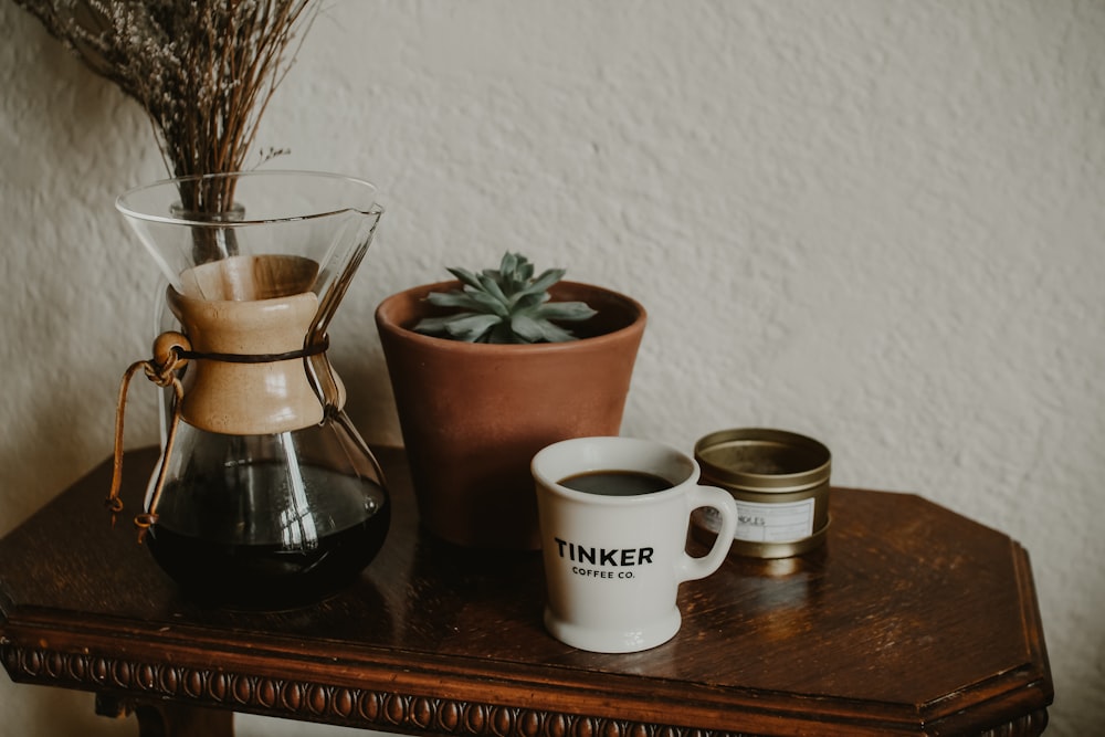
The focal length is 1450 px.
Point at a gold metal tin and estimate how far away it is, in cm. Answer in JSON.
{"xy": [767, 490], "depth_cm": 79.2}
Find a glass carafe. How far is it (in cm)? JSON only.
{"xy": [256, 387], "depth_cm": 73.9}
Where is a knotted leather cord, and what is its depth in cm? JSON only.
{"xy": [166, 377], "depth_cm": 73.5}
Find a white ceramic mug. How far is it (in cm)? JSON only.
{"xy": [620, 539], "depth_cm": 71.0}
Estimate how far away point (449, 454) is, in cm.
79.9
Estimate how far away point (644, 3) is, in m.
0.876
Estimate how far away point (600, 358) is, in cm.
78.4
